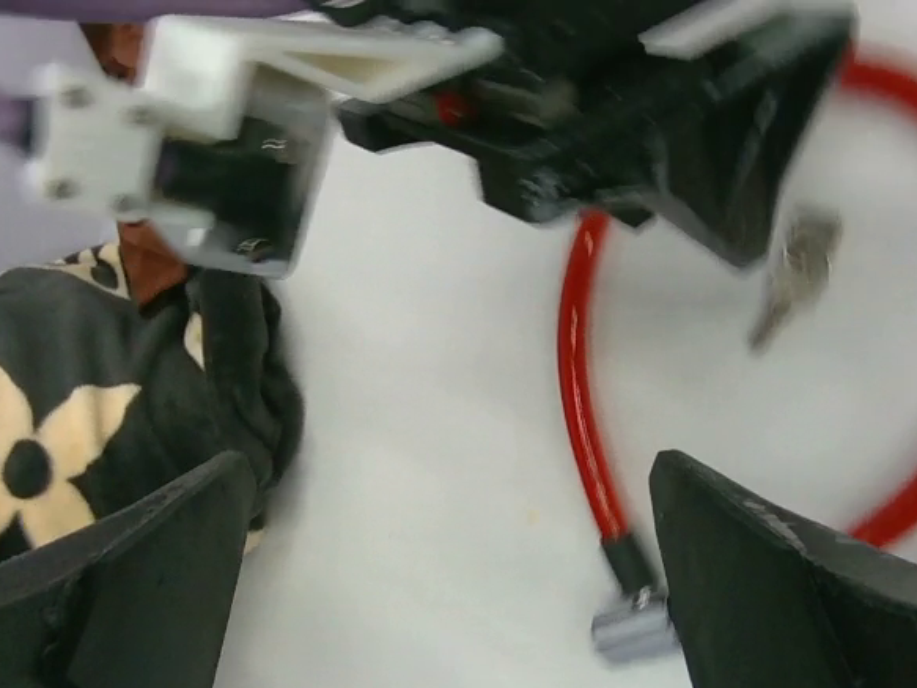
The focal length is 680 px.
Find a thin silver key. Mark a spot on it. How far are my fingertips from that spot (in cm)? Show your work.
Where the fingertips would meet: at (453, 465), depth ≈ 14.9 cm
Thin silver key: at (801, 271), depth ≈ 24.8 cm
Forward = object depth - fingertip depth = 24.8 - 14.9 = 9.9 cm
Right of the fingertips ≈ 12.7 cm
Down from the fingertips ≈ -5.9 cm
Straight-line distance = √(forward² + right² + down²) = √(9.9² + 12.7² + (-5.9)²) = 17.1 cm
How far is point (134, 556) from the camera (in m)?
0.093
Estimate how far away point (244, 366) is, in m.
0.412
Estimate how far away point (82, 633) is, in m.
0.080
